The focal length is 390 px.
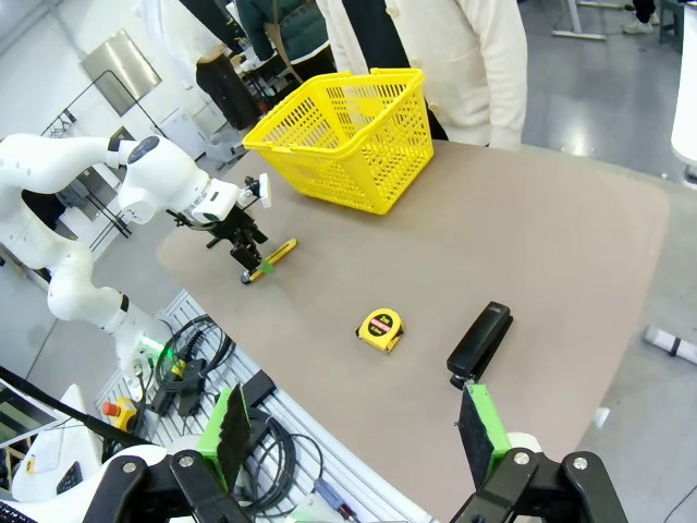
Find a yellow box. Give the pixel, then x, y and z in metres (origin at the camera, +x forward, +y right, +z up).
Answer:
(112,412), at (0.867, -0.619, -0.373)

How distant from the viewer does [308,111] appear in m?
0.883

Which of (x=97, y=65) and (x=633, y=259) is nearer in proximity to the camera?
(x=633, y=259)

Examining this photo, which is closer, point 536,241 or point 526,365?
point 526,365

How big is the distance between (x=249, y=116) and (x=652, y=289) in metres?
2.559

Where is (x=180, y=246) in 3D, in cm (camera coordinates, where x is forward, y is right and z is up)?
(107.1, -48.4, 6.8)

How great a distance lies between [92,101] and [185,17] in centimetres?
194.6

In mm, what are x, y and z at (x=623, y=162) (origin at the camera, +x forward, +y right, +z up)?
(1625, 1406, 549)

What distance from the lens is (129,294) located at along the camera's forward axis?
3026 mm

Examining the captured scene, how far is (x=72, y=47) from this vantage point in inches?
114.96

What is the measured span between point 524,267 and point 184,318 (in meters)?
0.938

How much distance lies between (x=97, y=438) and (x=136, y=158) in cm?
82.0

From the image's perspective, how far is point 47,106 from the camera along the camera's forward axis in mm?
2972

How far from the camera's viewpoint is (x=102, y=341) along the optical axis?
113.88 inches

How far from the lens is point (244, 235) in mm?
721

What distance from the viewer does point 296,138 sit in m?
0.890

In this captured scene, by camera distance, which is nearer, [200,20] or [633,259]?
[633,259]

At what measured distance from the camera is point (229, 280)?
2.797 feet
